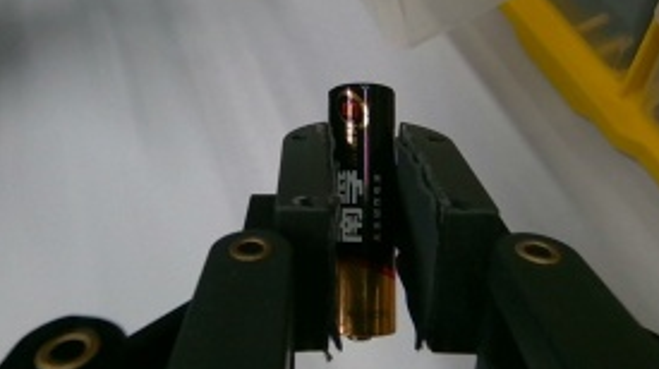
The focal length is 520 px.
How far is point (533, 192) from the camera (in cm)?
23.9
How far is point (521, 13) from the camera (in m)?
0.26
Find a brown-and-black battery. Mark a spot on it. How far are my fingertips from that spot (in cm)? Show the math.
Where the fingertips would meet: pixel (352, 167), depth ≈ 11.2 cm
Brown-and-black battery: pixel (363, 101), depth ≈ 9.9 cm
Ahead = object depth - fingertip depth = 9.9 - 11.2 = -1.3 cm
Right of the fingertips ≈ 0.1 cm
Down from the fingertips ≈ -1.3 cm
Total distance = sqrt(ahead^2 + right^2 + down^2) = sqrt((-1.3)^2 + 0.1^2 + (-1.3)^2) = 1.8 cm
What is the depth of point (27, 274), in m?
0.29
